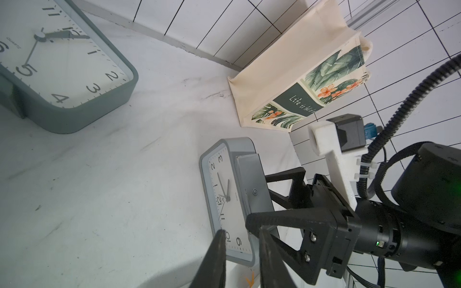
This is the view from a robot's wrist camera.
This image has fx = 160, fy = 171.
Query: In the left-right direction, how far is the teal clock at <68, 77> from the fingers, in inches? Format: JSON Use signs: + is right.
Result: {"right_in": -6.1}
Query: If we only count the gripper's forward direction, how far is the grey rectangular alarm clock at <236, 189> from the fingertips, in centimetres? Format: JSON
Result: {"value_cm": 9.0}
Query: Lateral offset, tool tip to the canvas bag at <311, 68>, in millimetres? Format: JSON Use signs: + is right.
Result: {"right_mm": 138}
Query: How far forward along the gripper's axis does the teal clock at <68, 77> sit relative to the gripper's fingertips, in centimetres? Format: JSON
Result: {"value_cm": 9.5}
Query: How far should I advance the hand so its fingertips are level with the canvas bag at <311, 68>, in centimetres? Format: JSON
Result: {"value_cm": 27.4}
